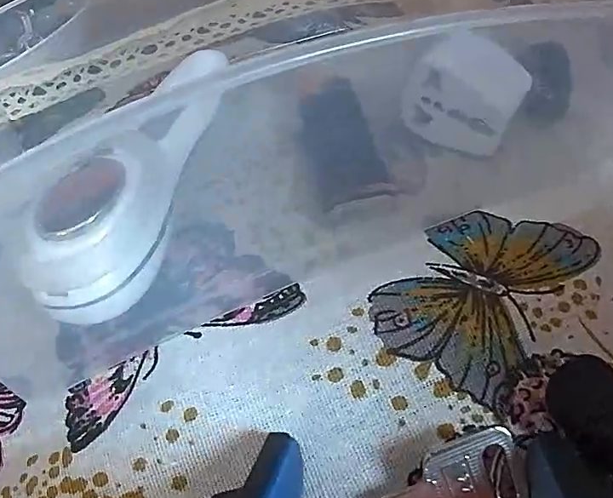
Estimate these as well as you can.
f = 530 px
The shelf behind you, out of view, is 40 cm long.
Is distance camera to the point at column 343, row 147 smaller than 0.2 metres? yes
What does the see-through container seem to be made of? It seems to be made of translucent plastic.
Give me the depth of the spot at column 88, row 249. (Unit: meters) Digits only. 0.112
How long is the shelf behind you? It is 40 cm long.
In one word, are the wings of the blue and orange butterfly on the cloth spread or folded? Spread
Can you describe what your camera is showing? I see a translucent container with a white handled device, a dark block-like item and a white rounded cube-like item behind its wall, resting on a pale cloth printed with butterflies and golden dots.
